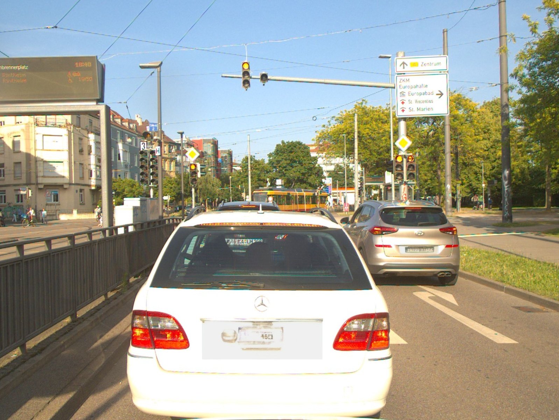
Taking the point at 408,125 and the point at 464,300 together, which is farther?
the point at 408,125

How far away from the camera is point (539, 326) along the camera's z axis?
24.6 feet

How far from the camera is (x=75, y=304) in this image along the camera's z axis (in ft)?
20.4

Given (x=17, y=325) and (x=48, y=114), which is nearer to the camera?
(x=17, y=325)

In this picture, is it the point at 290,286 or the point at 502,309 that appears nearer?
the point at 290,286

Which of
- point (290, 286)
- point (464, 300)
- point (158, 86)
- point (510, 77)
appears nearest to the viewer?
point (290, 286)

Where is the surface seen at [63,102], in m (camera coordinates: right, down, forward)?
(-3.25, -1.54, 8.35)

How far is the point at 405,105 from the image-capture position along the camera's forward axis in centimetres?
1916

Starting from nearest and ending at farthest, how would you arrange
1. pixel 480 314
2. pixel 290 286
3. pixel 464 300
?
pixel 290 286 < pixel 480 314 < pixel 464 300

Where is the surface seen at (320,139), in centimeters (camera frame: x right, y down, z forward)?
(516, -846, 7122)

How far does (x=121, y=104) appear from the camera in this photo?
78.0 feet

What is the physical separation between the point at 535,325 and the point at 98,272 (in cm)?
574

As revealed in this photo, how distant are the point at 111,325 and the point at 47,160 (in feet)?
236

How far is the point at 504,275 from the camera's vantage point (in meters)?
11.6

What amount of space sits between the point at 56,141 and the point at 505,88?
61.0 meters

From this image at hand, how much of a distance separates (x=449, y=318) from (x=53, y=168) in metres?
72.7

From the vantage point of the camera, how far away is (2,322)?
4405 mm

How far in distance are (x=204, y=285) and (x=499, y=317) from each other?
19.7 ft

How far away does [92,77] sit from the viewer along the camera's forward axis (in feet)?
27.2

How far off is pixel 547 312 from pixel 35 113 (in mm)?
8157

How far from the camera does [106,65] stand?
8.77 metres

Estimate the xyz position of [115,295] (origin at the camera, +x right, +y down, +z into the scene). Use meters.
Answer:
(-2.40, 1.19, 8.17)

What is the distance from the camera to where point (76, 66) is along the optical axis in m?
8.28
